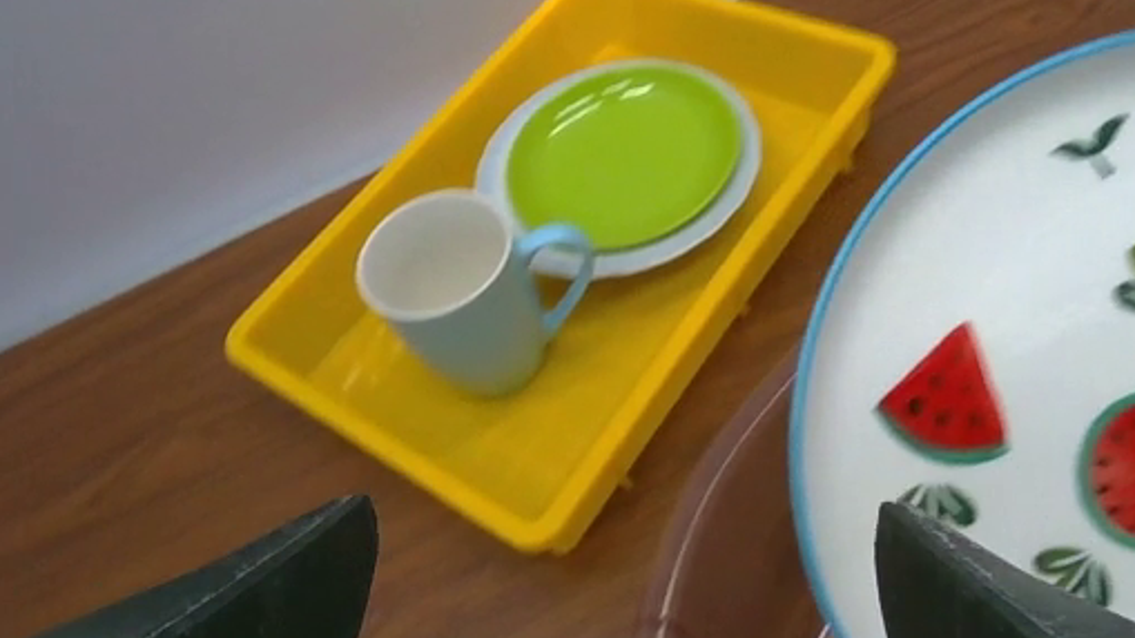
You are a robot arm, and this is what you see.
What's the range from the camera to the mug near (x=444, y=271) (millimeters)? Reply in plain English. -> The depth of the mug near (x=444, y=271) is 475 mm.
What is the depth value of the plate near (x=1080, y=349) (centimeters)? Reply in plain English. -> Measured from the camera, the plate near (x=1080, y=349) is 22.3 cm away.
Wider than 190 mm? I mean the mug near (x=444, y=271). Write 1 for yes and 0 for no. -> 0
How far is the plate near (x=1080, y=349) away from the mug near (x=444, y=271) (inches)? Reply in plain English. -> Between the plate near (x=1080, y=349) and the mug near (x=444, y=271), the distance is 13.6 in.
